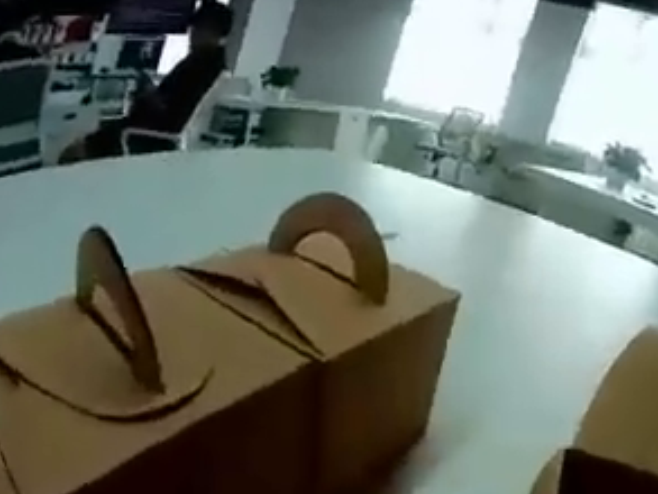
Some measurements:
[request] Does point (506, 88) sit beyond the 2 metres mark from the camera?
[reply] yes
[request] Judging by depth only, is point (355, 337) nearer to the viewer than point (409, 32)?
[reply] yes
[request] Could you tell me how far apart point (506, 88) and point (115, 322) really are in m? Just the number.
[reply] 5.06
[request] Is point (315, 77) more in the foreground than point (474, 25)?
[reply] no
